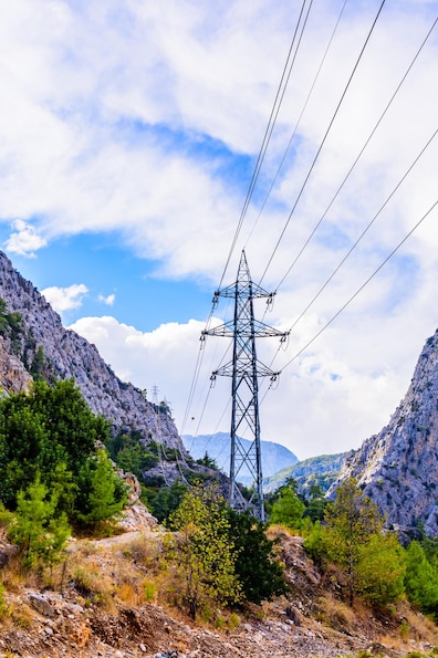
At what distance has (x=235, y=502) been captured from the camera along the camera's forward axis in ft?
119

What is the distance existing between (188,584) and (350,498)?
18.8 m

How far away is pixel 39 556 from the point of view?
20946mm

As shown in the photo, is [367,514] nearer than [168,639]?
No

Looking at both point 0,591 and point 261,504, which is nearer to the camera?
point 0,591

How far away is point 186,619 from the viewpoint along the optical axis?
923 inches

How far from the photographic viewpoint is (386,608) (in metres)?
37.8

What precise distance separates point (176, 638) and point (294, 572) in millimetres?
16852

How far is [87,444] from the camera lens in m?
35.6

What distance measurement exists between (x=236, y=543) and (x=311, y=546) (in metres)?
12.3

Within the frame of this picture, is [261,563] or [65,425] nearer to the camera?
[261,563]

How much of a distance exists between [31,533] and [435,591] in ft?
116

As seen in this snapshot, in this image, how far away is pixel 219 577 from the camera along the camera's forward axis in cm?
2508

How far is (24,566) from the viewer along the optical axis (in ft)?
67.3

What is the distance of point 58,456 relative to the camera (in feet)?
104

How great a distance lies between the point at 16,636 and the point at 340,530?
27.4 m

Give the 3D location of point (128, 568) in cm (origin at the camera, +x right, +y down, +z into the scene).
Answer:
(-412, 1100, 2488)

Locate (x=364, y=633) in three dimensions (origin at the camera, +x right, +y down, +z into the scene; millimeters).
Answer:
(8617, 18057, 32245)

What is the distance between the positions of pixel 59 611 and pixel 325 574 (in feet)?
79.2

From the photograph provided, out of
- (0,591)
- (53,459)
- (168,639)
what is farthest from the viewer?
(53,459)

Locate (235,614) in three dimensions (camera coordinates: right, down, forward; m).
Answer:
(0.76, 13.63, 25.95)

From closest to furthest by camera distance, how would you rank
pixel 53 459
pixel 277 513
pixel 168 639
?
1. pixel 168 639
2. pixel 53 459
3. pixel 277 513

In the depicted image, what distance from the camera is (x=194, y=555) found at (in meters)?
24.8
